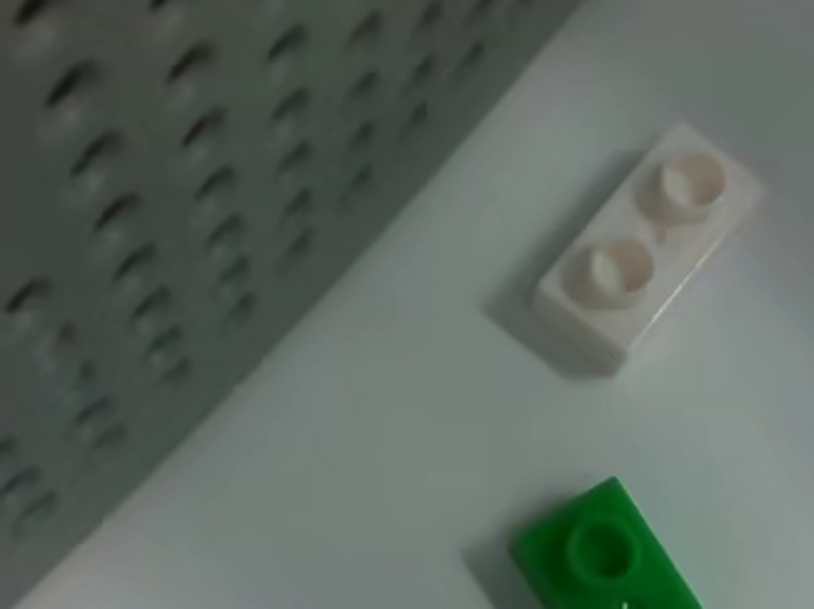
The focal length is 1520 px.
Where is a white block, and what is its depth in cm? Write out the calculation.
Location: (685, 198)
Edge pixels: (568, 339), (722, 155)
Apparent size = √((722 − 568)² + (339 − 155)²) = 240 px
Actual size ≈ 3.1 cm
Depth = focal length × actual size ÷ apparent size = 1520 × 3.1 ÷ 240 = 19.6 cm
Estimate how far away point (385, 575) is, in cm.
20.0
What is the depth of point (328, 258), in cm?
18.2
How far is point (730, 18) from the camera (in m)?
0.219
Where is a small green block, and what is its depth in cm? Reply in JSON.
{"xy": [617, 602], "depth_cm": 19.1}
